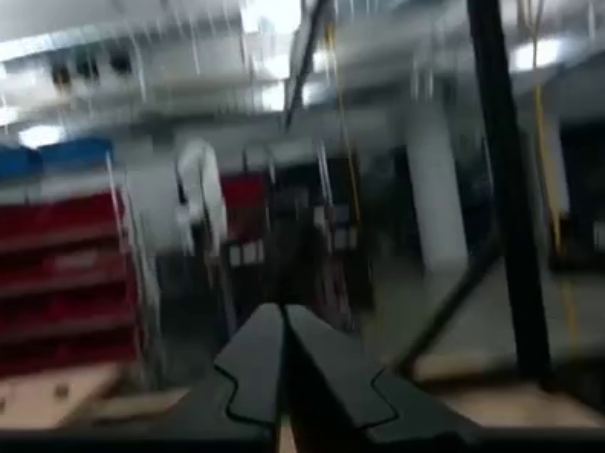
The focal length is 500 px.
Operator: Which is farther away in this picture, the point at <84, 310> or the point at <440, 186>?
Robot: The point at <440, 186>
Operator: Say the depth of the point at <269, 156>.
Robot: 3.69 m
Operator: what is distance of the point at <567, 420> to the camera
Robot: 0.58 m
